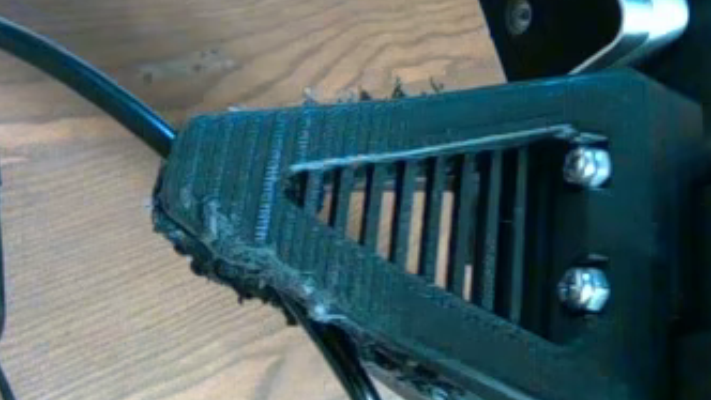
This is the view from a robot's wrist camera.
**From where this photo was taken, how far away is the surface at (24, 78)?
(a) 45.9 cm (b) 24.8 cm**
a

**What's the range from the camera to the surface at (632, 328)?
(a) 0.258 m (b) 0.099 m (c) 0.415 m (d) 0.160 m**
b

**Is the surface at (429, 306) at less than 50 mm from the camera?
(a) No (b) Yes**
a

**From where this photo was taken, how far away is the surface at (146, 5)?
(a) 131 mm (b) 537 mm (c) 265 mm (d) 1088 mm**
b

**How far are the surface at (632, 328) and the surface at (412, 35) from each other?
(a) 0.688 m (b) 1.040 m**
a

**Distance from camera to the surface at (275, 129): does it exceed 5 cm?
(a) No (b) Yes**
b

